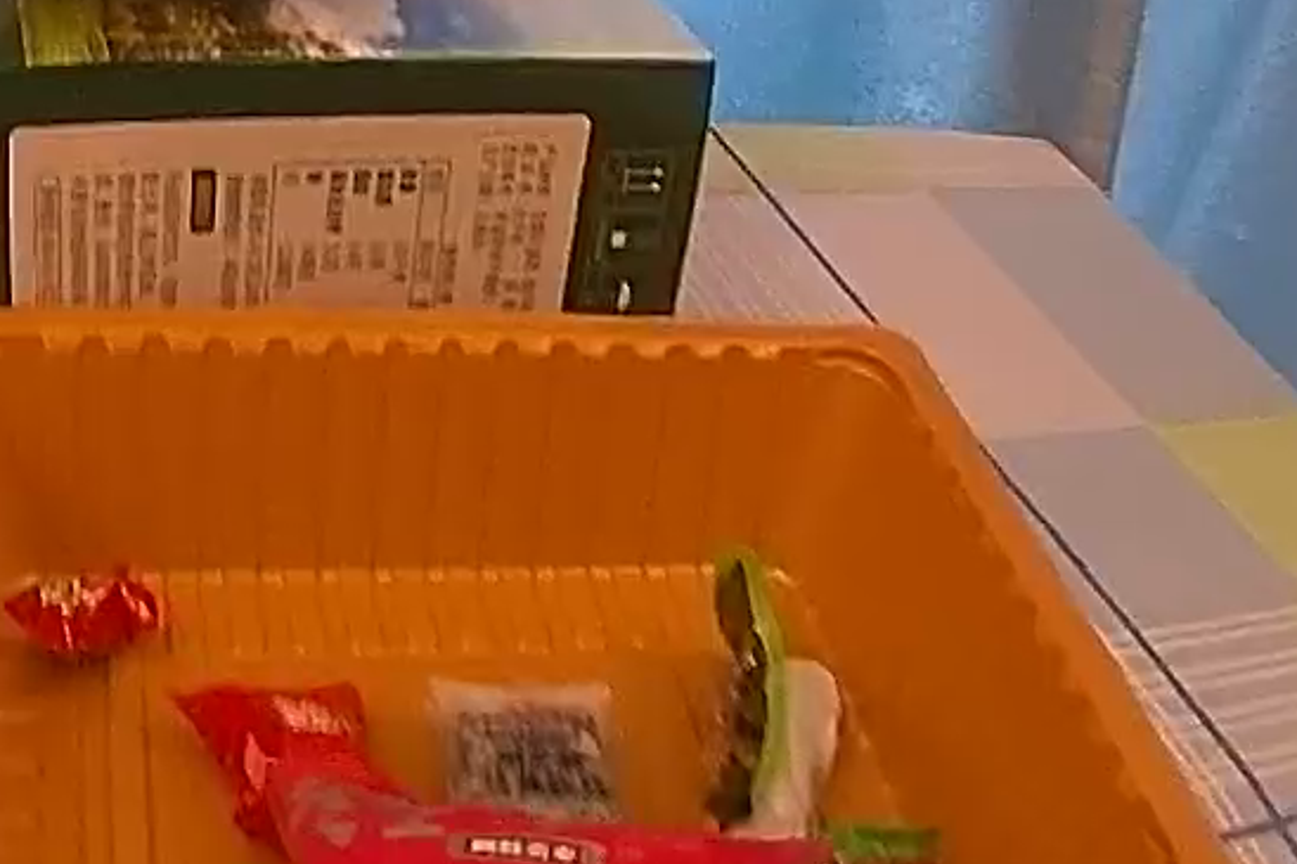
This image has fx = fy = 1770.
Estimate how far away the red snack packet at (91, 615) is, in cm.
43.4
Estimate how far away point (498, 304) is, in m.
0.476
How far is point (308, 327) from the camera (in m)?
0.433
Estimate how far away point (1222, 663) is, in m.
0.487
